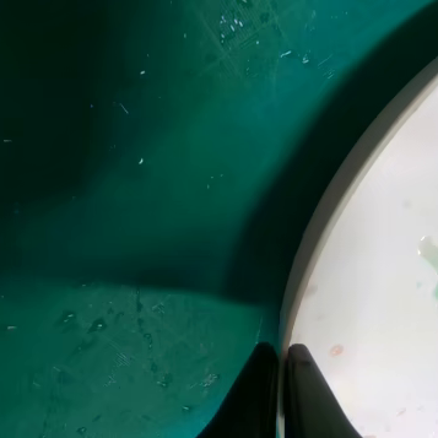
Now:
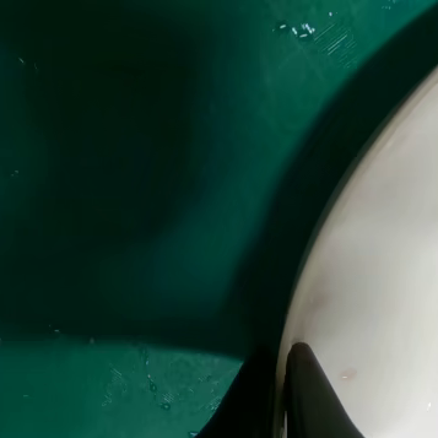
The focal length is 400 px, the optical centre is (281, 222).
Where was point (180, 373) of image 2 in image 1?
[177, 346]
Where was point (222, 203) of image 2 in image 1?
[224, 195]
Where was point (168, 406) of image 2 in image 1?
[164, 375]
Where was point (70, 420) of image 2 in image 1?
[74, 390]
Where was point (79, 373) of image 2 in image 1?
[84, 348]
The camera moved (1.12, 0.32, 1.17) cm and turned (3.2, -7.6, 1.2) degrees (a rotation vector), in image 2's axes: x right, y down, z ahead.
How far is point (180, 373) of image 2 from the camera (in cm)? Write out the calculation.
Match in image 1: (177, 346)
Lens distortion: small
With the camera's turn undone = (177, 346) rotated by (-3.2, 7.6, -1.2) degrees = (233, 369)
Disparity in x = 233 - 180 = 53 px
Pixels from centre = 233 - 281 = -48 px
Depth = (focal length · move right - pixels from centre · move ahead) / disparity = (400 · 1.12 - (-48) · 1.17) / 53 = (448 - (-56.16)) / 53 = 504.16 / 53 = 9.5 cm
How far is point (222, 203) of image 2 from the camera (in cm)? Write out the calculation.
Match in image 1: (224, 195)
Lens distortion: small
With the camera's turn undone = (224, 195) rotated by (-3.2, 7.6, -1.2) degrees = (277, 218)
Disparity in x = 277 - 222 = 55 px
Pixels from centre = 277 - 281 = -4 px
Depth = (focal length · move right - pixels from centre · move ahead) / disparity = (400 · 1.12 - (-4) · 1.17) / 55 = (448 - (-4.68)) / 55 = 452.68 / 55 = 8.2 cm
